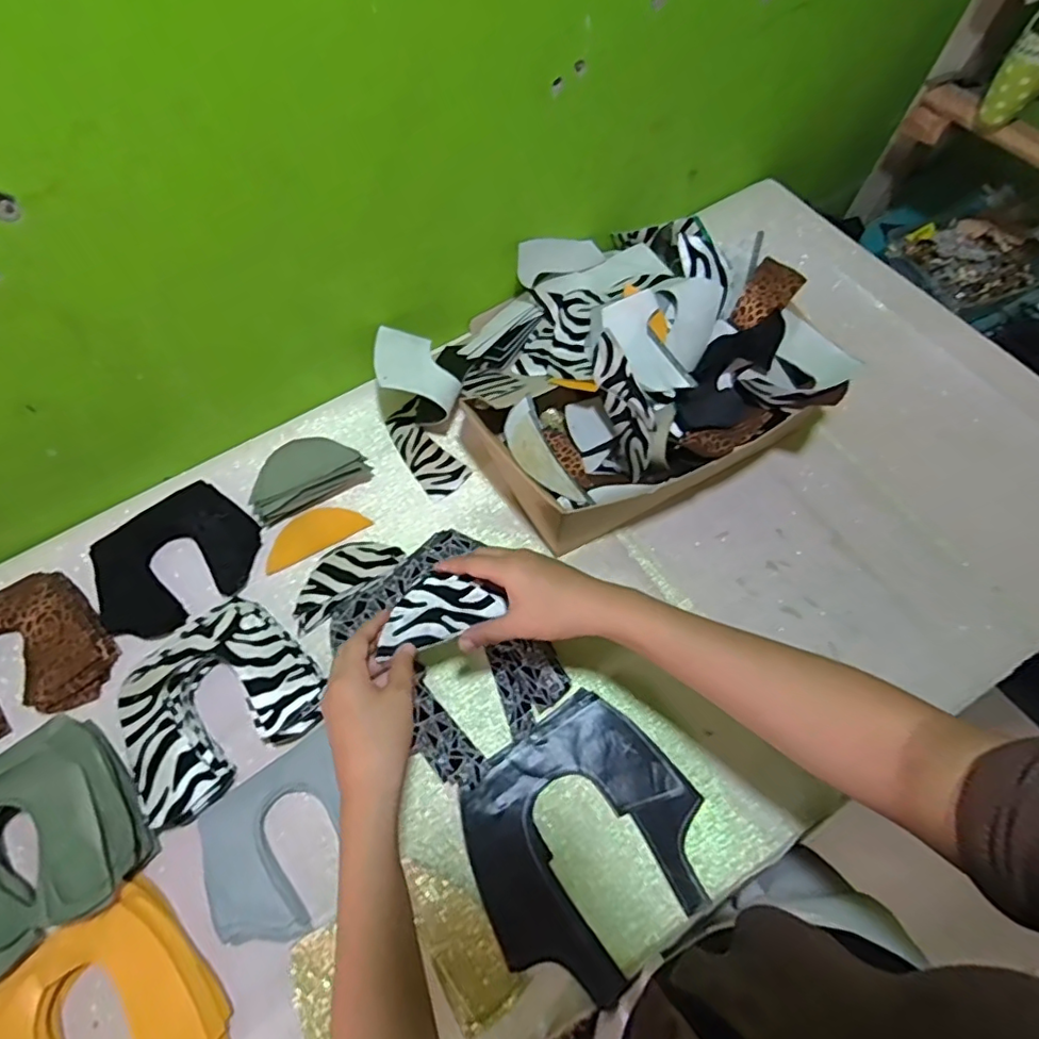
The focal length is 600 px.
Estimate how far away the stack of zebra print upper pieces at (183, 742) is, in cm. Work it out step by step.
Edge pixels: (138, 798), (316, 662)
True size ≈ 19.9 cm
Size in pixels = √((316 − 138)² + (798 − 662)²) = 224 px
Distance from the camera = focal length × true size / size in pixels = 600 × 19.9 / 224 = 53.3 cm
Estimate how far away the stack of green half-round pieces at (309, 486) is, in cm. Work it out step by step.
Edge pixels: (251, 510), (364, 456)
True size ≈ 13.5 cm
Size in pixels = √((364 − 251)² + (510 − 456)²) = 125 px
Distance from the camera = focal length × true size / size in pixels = 600 × 13.5 / 125 = 64.8 cm
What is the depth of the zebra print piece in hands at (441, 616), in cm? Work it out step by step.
Edge pixels: (375, 654), (502, 592)
True size ≈ 11.4 cm
Size in pixels = √((502 − 375)² + (654 − 592)²) = 141 px
Distance from the camera = focal length × true size / size in pixels = 600 × 11.4 / 141 = 48.5 cm
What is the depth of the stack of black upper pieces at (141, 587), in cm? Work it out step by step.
Edge pixels: (100, 619), (258, 524)
True size ≈ 18.8 cm
Size in pixels = √((258 − 100)² + (619 − 524)²) = 184 px
Distance from the camera = focal length × true size / size in pixels = 600 × 18.8 / 184 = 61.3 cm
